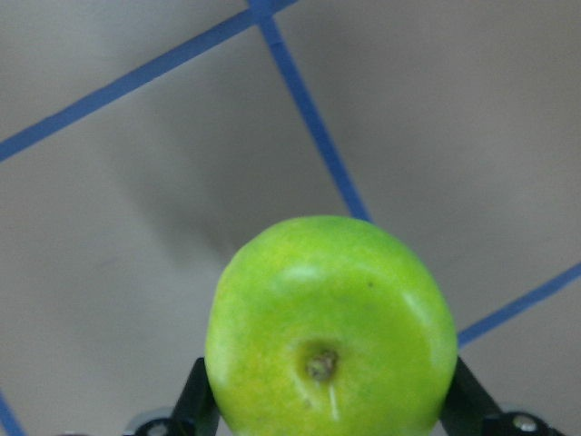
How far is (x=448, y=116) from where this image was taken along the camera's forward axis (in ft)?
0.84

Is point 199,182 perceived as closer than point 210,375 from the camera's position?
No

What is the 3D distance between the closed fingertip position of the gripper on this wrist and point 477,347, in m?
0.15

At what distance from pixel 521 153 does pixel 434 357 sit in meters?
0.19

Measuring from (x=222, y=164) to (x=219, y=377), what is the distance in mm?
143

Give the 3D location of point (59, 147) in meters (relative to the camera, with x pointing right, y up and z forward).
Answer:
(-0.132, 0.041, 0.238)

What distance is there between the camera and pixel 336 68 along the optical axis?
247 mm

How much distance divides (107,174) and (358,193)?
147mm

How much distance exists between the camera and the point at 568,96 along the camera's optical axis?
261 millimetres

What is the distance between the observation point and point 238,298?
0.13 metres

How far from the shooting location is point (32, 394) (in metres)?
0.25

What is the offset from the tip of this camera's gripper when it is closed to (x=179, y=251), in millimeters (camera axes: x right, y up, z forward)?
(-79, 39, 88)

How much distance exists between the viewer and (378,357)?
12.2cm

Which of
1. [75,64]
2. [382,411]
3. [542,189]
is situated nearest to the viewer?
[382,411]

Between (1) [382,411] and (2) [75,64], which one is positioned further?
(2) [75,64]

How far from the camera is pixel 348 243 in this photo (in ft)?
0.42

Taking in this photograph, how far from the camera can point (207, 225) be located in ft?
0.81

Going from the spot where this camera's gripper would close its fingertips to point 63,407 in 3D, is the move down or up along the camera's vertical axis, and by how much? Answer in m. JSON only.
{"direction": "down", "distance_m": 0.054}

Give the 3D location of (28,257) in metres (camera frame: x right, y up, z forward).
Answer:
(-0.152, -0.022, 0.241)

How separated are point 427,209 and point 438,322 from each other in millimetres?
144

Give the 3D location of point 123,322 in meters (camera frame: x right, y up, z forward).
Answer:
(-0.100, -0.060, 0.248)

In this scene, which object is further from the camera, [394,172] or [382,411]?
[394,172]

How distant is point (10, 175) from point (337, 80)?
7.65 inches

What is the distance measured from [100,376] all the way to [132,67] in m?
0.18

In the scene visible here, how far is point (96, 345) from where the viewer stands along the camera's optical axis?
0.25 metres

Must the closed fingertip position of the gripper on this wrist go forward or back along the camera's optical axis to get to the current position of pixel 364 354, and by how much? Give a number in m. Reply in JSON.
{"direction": "back", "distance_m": 0.038}

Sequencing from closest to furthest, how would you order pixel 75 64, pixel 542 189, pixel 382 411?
pixel 382 411, pixel 75 64, pixel 542 189
